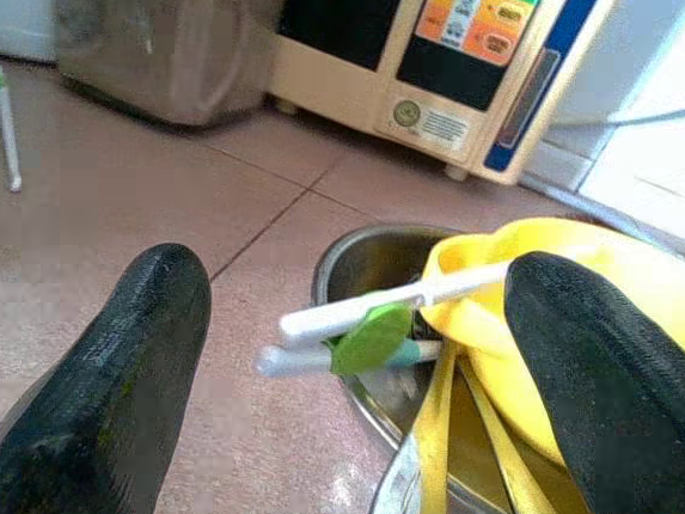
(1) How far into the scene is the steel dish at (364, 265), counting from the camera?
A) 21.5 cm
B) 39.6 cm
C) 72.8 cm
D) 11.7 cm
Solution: A)
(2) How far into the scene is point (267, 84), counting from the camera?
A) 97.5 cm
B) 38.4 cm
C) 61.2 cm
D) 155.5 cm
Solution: B)
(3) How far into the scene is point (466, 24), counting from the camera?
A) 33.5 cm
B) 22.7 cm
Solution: A)
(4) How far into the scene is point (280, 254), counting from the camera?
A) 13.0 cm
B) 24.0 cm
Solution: B)
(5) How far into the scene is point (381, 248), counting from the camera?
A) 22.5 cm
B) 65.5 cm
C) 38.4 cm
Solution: A)
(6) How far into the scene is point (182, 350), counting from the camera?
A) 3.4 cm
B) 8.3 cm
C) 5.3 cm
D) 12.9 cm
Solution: B)
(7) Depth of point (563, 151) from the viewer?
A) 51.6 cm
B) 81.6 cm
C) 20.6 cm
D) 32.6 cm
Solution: A)
